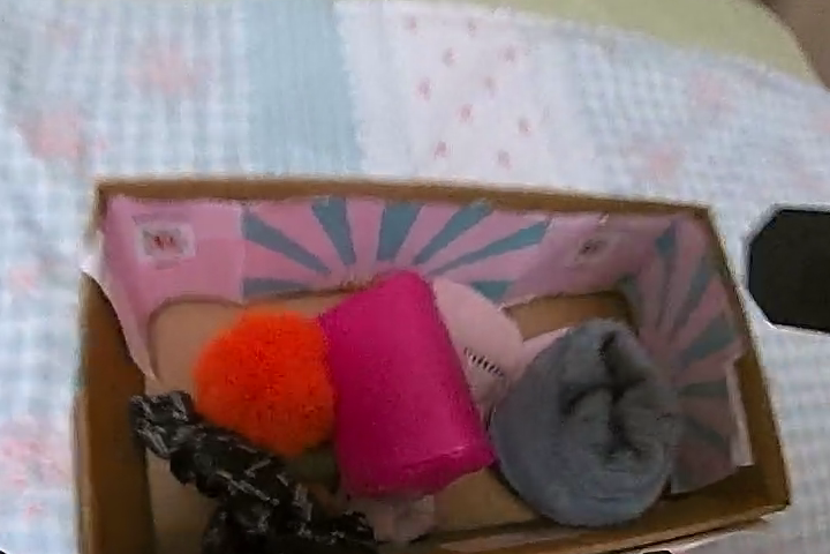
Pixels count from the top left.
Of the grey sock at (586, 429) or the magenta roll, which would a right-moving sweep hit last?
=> The grey sock.
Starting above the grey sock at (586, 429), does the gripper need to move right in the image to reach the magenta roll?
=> No.
